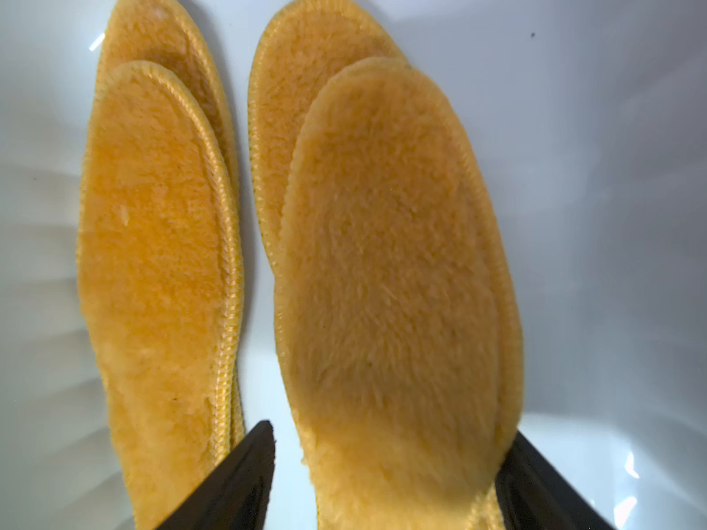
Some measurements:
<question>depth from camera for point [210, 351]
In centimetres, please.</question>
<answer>12.5</answer>
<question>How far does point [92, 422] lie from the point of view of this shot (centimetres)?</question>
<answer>14.5</answer>
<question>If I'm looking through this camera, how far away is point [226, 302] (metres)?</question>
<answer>0.122</answer>
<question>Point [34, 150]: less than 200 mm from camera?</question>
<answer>Yes.</answer>
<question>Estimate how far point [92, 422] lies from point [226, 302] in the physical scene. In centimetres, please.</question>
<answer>8.9</answer>
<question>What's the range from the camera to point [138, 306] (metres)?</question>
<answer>0.131</answer>
